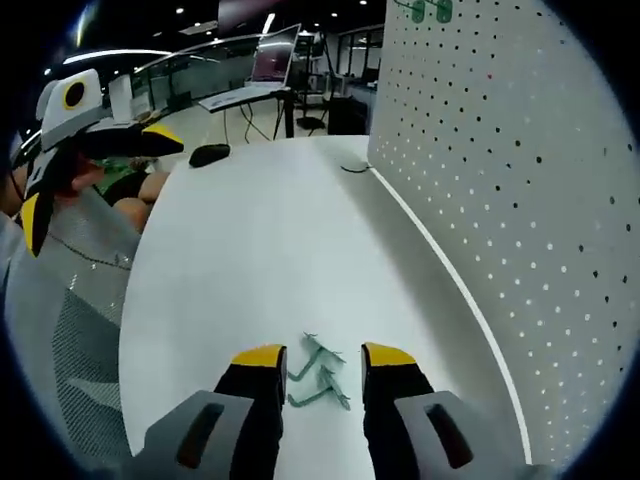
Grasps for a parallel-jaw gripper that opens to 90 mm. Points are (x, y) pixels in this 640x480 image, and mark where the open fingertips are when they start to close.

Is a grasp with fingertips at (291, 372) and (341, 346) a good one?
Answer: No

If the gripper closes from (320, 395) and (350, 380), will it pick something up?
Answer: Yes

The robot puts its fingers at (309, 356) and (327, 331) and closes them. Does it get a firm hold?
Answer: Yes

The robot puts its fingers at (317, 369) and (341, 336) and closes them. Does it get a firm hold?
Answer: No

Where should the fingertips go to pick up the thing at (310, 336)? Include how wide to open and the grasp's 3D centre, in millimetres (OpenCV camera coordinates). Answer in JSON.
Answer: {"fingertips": [[316, 355], [328, 338]], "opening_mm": 20, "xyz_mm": [-1, 88, 172]}

